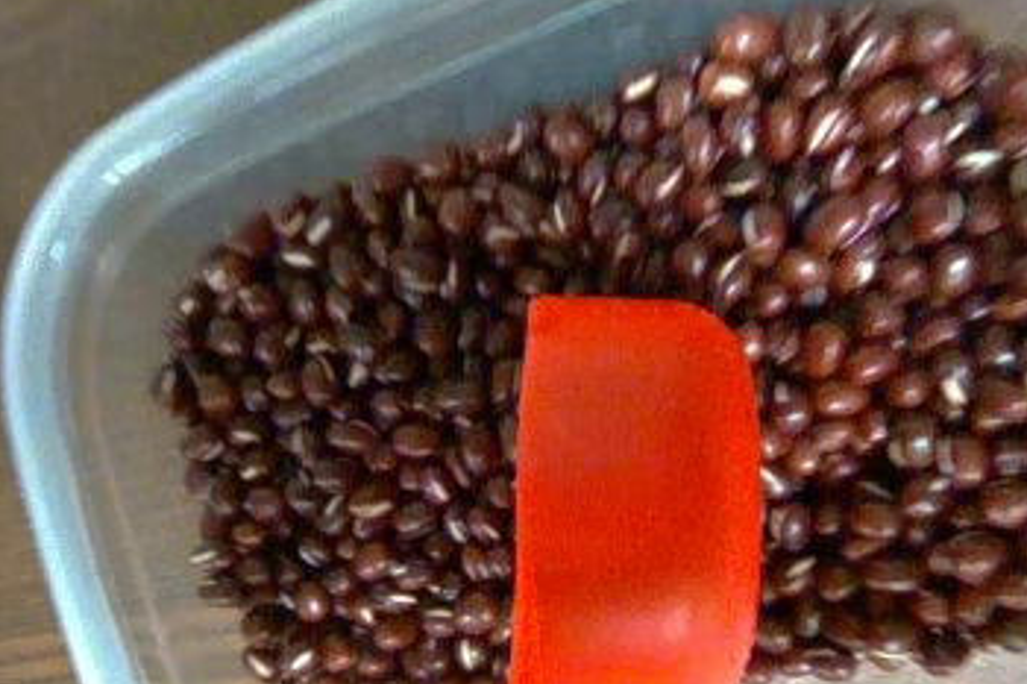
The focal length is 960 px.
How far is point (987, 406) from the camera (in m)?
0.122
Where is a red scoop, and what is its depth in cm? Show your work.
Position in the image: (638, 415)
Opposite edges: (517, 544), (757, 552)
Apparent size = √((757 - 517)² + (552 - 544)²) = 240 px
Physical size ≈ 2.6 cm
Depth = focal length · physical size / apparent size = 960 · 2.6 / 240 = 10.4 cm
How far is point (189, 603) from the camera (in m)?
0.155
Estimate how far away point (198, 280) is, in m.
0.152
